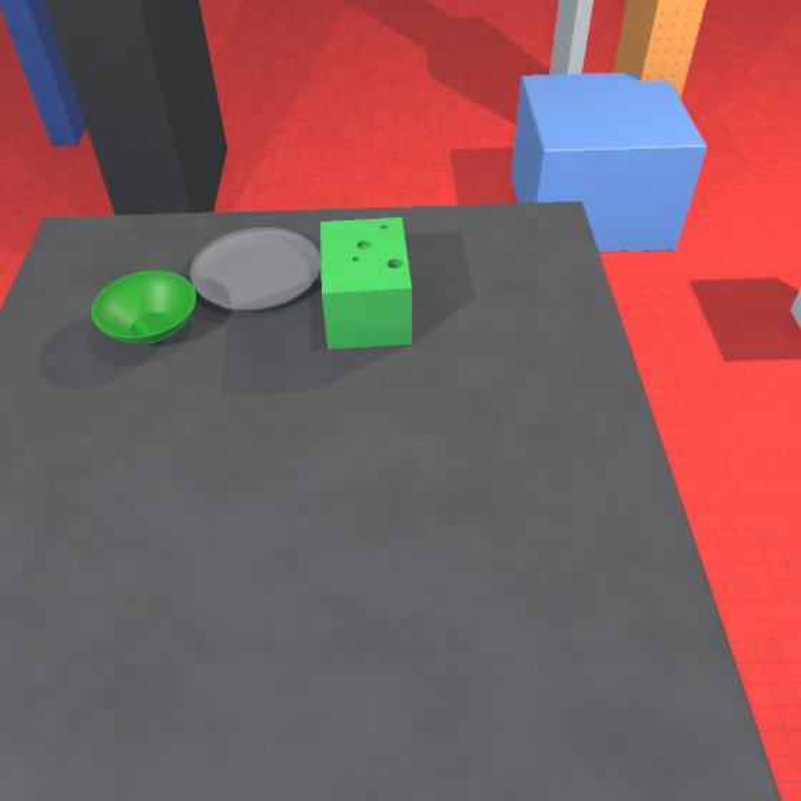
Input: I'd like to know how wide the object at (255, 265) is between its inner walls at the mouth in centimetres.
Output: 13.4 centimetres.
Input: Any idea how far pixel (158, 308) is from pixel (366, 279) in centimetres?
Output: 22.5 centimetres.
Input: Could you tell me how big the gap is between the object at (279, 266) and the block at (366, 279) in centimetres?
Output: 0.5 centimetres.
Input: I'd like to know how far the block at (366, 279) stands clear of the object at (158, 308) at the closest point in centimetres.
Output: 12.3 centimetres.
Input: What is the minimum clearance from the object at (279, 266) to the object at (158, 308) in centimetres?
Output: 1.8 centimetres.
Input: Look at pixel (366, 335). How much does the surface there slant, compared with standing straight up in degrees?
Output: 0 deg.
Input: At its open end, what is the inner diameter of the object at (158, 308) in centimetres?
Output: 9.3 centimetres.
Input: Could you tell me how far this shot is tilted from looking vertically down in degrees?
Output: 42 deg.
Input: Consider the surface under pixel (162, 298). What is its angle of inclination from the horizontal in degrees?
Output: 44 deg.
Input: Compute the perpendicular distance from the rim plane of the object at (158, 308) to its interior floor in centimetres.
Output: 3.1 centimetres.
